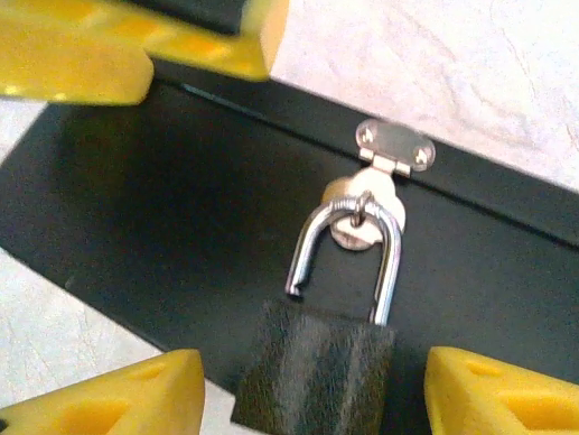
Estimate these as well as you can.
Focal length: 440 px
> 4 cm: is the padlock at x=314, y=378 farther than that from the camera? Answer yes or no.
Yes.
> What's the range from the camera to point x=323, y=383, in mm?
About 94 mm.
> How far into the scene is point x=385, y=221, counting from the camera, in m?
About 0.113 m.
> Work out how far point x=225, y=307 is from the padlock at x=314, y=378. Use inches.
About 1.3 in.
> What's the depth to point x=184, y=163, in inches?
About 5.2 in.
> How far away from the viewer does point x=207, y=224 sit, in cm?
About 12.4 cm.
